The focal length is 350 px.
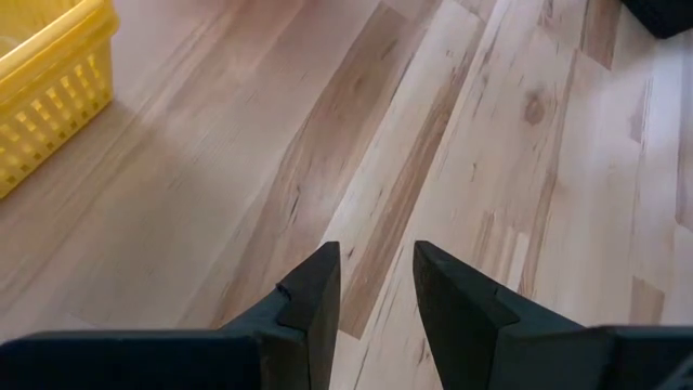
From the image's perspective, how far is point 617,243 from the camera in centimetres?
27.3

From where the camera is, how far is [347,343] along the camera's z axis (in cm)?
19.0

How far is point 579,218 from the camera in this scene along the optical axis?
0.268 metres

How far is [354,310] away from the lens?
0.196 meters

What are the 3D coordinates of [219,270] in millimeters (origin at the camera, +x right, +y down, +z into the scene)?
(-67, 37, 181)

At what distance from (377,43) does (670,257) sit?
0.295 metres

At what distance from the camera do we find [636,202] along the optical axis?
11.53 inches

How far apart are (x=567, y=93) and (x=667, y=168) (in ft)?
0.390

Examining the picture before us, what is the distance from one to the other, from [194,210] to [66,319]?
7.2 centimetres

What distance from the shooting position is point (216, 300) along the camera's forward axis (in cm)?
17.7

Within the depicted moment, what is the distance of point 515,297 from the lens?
7.0 centimetres

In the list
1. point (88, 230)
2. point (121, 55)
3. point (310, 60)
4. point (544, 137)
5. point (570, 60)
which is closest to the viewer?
point (88, 230)

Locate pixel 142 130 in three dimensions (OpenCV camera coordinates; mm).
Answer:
(-113, -37, 191)

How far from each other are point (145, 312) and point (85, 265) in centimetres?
3.6

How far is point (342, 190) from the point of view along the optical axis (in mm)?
216

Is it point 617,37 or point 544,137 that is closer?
point 544,137

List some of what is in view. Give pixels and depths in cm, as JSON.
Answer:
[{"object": "yellow basket", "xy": [43, 87], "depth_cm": 13.2}]

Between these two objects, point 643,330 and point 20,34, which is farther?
point 20,34
